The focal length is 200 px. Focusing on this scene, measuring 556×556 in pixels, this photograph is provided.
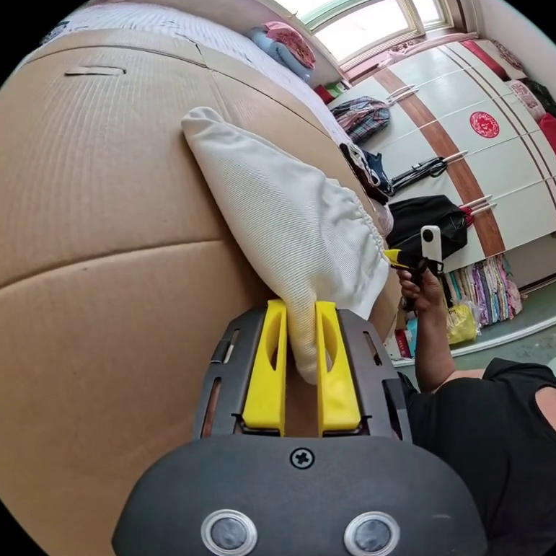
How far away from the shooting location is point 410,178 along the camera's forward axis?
2177 mm

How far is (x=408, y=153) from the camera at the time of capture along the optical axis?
216.4cm

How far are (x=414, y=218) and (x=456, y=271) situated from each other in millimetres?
997

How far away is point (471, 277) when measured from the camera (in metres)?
2.024

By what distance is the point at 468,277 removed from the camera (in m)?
2.051

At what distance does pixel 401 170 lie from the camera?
2293mm

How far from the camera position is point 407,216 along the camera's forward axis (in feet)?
7.281

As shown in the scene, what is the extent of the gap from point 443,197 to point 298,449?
2.901m

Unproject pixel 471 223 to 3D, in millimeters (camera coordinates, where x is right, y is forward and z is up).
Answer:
(2399, 1797, 786)

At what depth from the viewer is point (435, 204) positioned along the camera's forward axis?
1.986m

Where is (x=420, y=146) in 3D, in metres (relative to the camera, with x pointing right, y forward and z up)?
(1.846, 2.023, 1.851)

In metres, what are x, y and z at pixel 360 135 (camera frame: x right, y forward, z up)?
(1.142, 2.455, 2.126)

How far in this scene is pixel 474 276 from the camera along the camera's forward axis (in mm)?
1995

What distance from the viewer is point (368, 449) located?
0.041 m

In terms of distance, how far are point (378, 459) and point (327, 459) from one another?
1.5 centimetres
